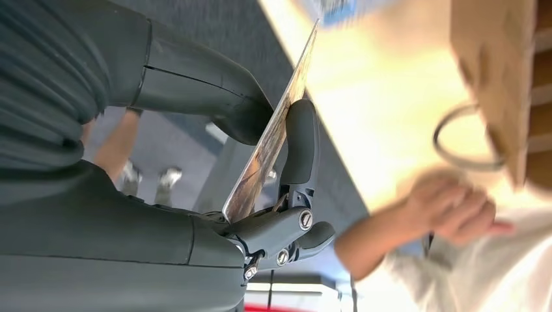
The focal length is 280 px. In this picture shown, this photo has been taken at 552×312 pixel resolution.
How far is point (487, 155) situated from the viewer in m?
0.355

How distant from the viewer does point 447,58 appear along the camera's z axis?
0.242 metres

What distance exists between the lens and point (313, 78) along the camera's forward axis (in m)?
0.263
